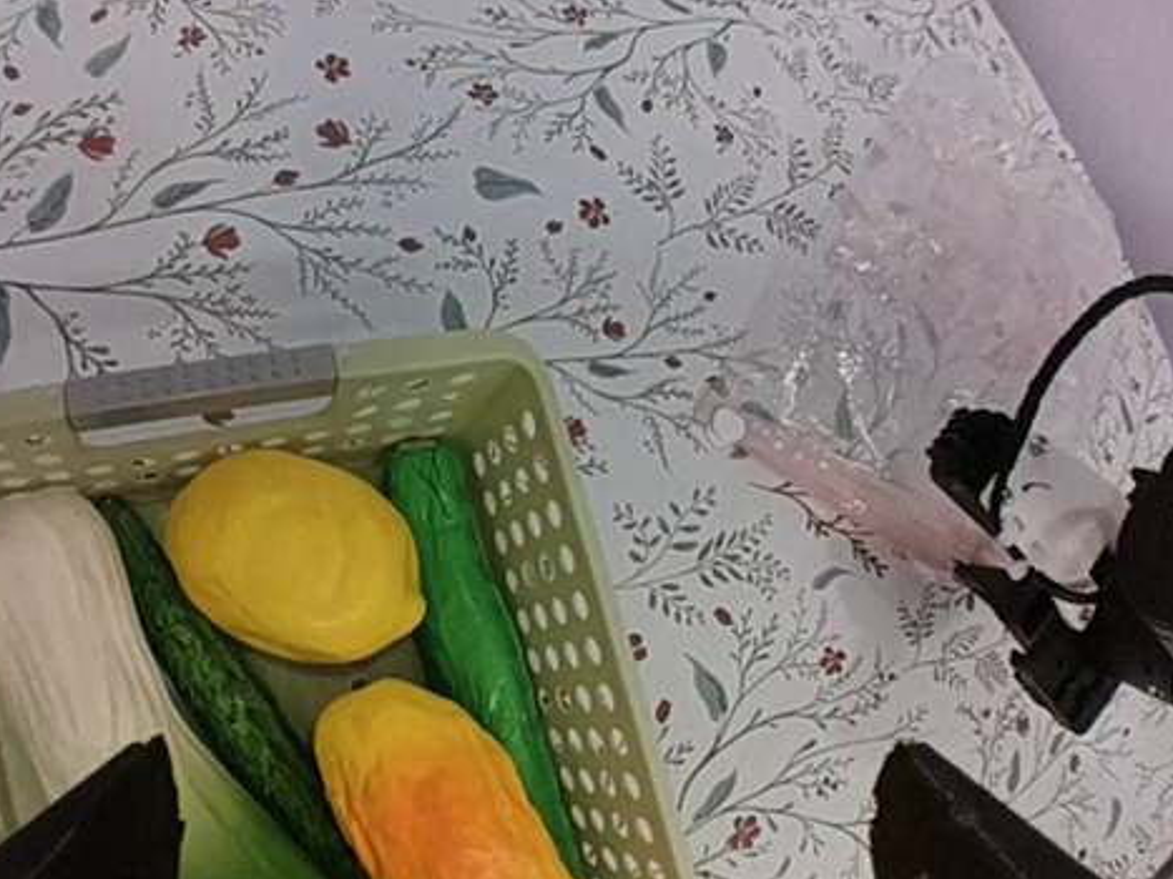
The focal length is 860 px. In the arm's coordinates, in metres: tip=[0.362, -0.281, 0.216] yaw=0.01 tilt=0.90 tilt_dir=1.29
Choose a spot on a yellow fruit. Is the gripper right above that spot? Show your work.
Yellow fruit: at (435, 812)
Spot straight below the gripper: (342, 745)
Error right in the image ≈ 0.026 m
Error up in the image ≈ -0.019 m
Image right, in the arm's axes = (cos(yaw), sin(yaw)) = (cos(0.01), sin(0.01)) = (1.000, 0.010)
Image up, in the arm's axes = (-sin(yaw), cos(yaw)) = (-0.010, 1.000)
Move = error right × image right + error up × image up = 0.026 × (1.000, 0.010) + (-0.019) × (-0.010, 1.000) = (0.026, -0.019) m
Target = tip + move = (0.362, -0.281) + (0.026, -0.019) = (0.388, -0.300) m
Distance to move = √(0.026² + (-0.019)²) = 0.032 m
Lined up (within 0.02 m)? 0.032 ≥ 0.02, so no
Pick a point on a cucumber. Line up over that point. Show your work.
Cucumber: at (473, 649)
Spot straight below the gripper: (342, 745)
Error right in the image ≈ 0.046 m
Error up in the image ≈ 0.034 m
Image right, in the arm's axes = (cos(yaw), sin(yaw)) = (cos(0.01), sin(0.01)) = (1.000, 0.010)
Image up, in the arm's axes = (-sin(yaw), cos(yaw)) = (-0.010, 1.000)
Move = error right × image right + error up × image up = 0.046 × (1.000, 0.010) + 0.034 × (-0.010, 1.000) = (0.046, 0.034) m
Target = tip + move = (0.362, -0.281) + (0.046, 0.034) = (0.408, -0.247) m
Distance to move = √(0.046² + 0.034²) = 0.057 m
Lined up before moving (within 0.02 m)? 0.057 ≥ 0.02, so no
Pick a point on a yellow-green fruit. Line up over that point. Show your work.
Yellow-green fruit: at (290, 553)
Spot straight below the gripper: (342, 745)
Error right in the image ≈ -0.019 m
Error up in the image ≈ 0.055 m
Image right, in the arm's axes = (cos(yaw), sin(yaw)) = (cos(0.01), sin(0.01)) = (1.000, 0.010)
Image up, in the arm's axes = (-sin(yaw), cos(yaw)) = (-0.010, 1.000)
Move = error right × image right + error up × image up = -0.019 × (1.000, 0.010) + 0.055 × (-0.010, 1.000) = (-0.020, 0.055) m
Target = tip + move = (0.362, -0.281) + (-0.020, 0.055) = (0.342, -0.226) m
Distance to move = √((-0.020)² + 0.055²) = 0.059 m
Lined up before moving (within 0.02 m)? 0.059 ≥ 0.02, so no
